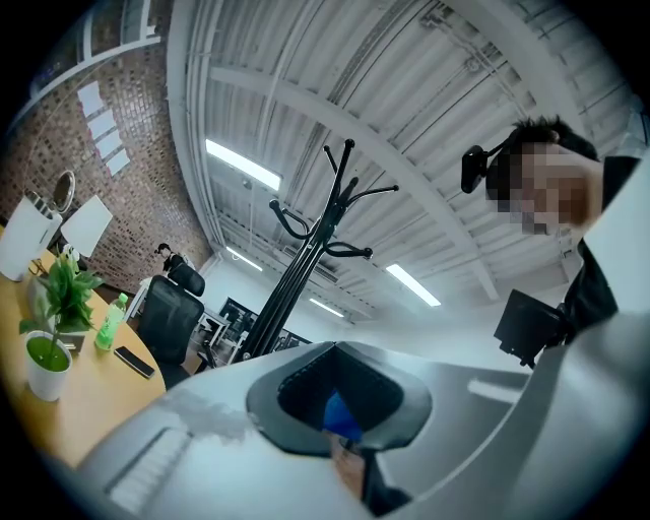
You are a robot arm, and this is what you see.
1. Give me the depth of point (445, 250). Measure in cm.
205 centimeters.
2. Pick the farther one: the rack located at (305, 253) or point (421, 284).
That would be point (421, 284).
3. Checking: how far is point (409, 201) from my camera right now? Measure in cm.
Depth: 173 centimeters.
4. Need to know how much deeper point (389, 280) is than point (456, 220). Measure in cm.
Depth difference is 161 centimeters.
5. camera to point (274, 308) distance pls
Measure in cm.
Looks like 29 centimeters.
